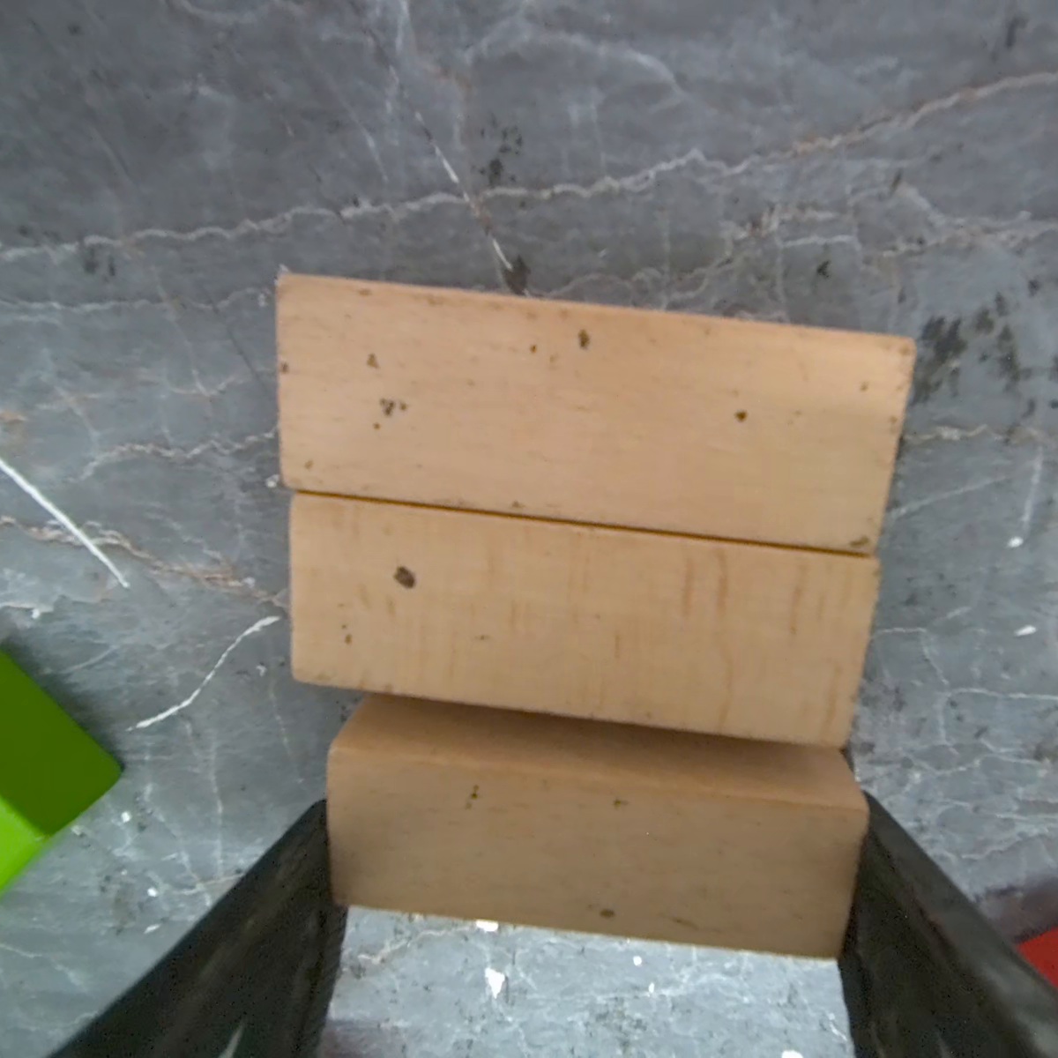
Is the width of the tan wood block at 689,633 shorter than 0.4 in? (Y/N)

N

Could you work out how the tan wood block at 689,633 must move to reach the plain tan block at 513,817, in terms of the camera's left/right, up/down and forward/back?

0.9 in to the left, 1.0 in down, 0.2 in forward

